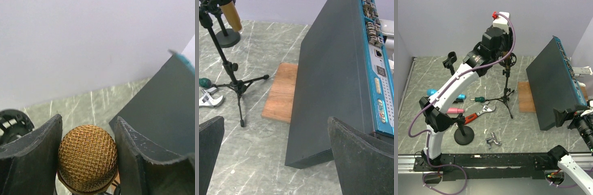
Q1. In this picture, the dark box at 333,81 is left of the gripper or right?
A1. right

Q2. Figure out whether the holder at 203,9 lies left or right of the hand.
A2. left

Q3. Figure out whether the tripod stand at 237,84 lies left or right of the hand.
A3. left

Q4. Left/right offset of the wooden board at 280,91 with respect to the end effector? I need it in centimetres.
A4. right: 0.3cm

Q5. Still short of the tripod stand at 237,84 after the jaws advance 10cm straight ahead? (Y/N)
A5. Y

